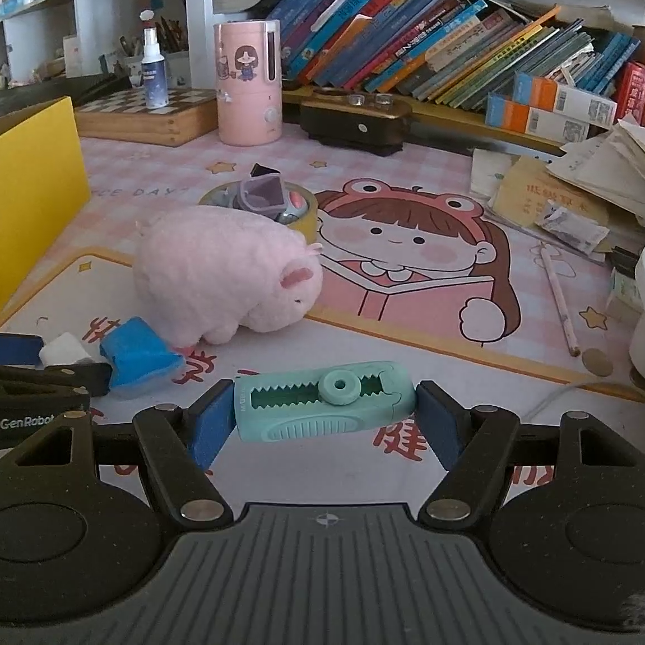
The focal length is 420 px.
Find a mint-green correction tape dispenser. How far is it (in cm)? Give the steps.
Pixel: (323, 407)
Opposite edges: (321, 368), (329, 435)
Size in pixels = √((329 − 321)² + (435 − 368)²) = 67 px
Real size ≈ 2.3 cm
Distance from the camera = focal length × real size ÷ size in pixels = 420 × 2.3 ÷ 67 = 14.4 cm
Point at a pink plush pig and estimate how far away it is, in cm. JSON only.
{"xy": [228, 275], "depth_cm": 20.8}
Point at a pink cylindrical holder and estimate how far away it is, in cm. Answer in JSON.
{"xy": [247, 85], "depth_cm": 45.1}
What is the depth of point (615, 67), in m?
0.41
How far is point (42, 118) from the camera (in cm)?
28.9
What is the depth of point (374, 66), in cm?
56.5
